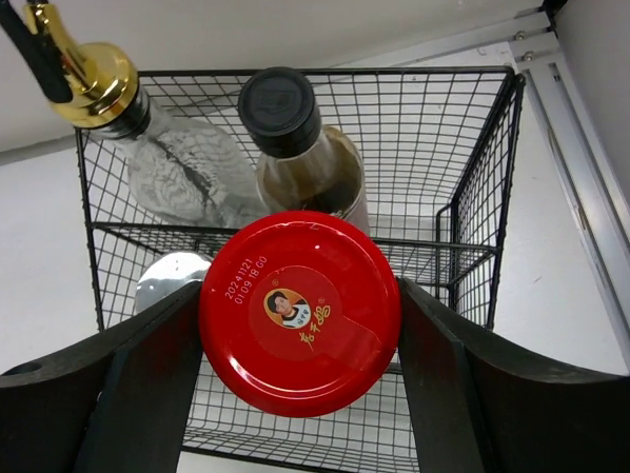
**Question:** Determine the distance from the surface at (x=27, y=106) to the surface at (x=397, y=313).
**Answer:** 53.1 cm

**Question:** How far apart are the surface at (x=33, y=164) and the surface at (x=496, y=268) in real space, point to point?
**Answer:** 55.2 cm

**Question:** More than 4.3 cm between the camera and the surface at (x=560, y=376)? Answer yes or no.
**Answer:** Yes

